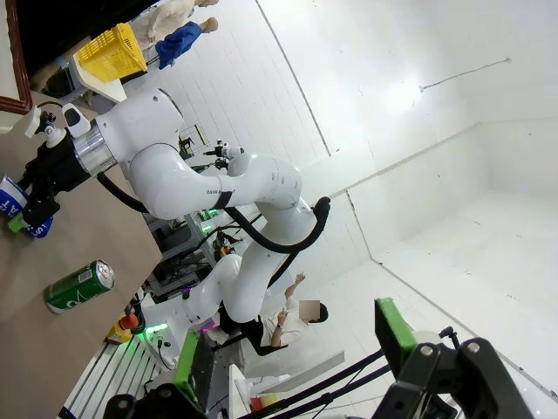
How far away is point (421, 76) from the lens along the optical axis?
13.851 feet

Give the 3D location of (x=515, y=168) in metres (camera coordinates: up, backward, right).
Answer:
(0.857, -3.786, 3.428)

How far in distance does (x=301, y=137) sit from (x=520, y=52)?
326.3 centimetres

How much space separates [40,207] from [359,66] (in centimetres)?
464.8

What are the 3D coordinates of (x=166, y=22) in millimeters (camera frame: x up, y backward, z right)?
(1670, -2081, -975)

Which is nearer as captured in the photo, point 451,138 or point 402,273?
point 402,273

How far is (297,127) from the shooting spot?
431.7 cm

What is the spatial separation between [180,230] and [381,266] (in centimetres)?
282.8

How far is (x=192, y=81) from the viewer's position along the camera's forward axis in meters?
3.995

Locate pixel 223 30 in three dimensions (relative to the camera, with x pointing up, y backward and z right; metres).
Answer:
(2.786, -3.832, -0.886)

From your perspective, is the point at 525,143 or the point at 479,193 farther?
the point at 479,193

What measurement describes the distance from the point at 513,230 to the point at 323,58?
3.434m

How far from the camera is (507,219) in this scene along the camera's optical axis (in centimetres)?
347.9

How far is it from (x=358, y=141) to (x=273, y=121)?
4.198 feet

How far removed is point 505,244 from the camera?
9.888 feet

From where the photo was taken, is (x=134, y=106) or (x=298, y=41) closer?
(x=134, y=106)

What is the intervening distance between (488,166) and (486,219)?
1282mm

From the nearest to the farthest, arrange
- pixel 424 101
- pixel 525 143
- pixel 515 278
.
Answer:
1. pixel 515 278
2. pixel 525 143
3. pixel 424 101

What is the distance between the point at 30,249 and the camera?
41.8 cm

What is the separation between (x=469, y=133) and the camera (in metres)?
4.494

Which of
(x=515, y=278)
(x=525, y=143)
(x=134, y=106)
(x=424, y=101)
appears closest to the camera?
(x=134, y=106)

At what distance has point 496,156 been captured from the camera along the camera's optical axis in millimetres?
4151

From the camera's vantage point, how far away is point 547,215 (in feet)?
9.726
